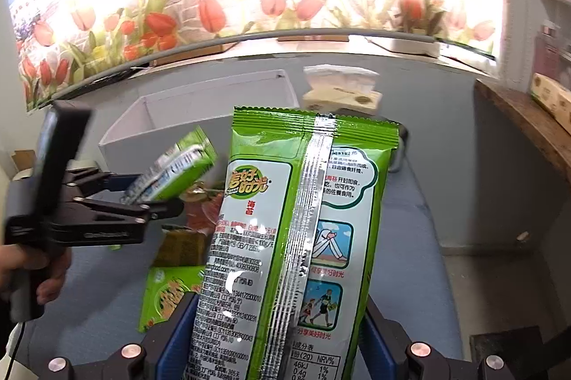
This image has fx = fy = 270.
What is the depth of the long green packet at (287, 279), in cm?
10.1
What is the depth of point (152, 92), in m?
0.649
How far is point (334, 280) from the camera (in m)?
0.093
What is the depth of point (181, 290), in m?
0.272
